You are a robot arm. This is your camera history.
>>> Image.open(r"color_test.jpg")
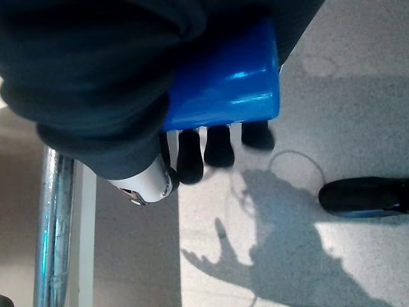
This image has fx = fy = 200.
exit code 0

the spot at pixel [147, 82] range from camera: 0.060 meters
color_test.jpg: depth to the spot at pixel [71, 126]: 0.058 meters
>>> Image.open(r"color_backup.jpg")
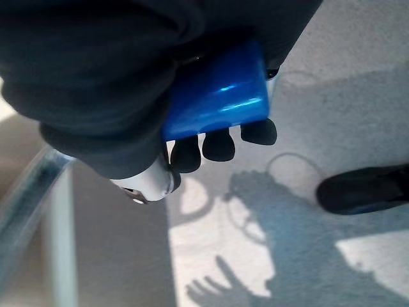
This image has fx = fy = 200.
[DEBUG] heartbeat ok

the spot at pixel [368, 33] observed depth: 0.396 meters
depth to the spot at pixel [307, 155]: 0.407 meters
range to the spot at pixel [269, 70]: 0.111 meters
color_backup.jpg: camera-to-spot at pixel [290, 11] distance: 0.067 meters
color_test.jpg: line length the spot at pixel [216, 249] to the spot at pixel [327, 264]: 0.229 meters
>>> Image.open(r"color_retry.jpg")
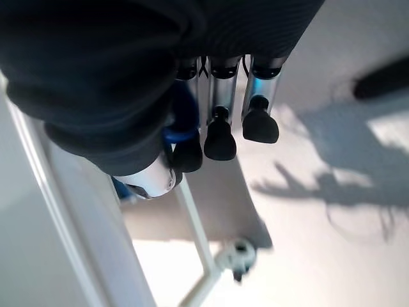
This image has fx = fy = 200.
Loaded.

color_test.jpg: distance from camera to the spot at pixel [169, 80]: 0.067 meters
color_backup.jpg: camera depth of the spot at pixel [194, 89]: 0.088 meters
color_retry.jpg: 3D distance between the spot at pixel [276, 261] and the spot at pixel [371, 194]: 0.339 meters
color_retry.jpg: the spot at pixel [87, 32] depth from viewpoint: 0.043 meters
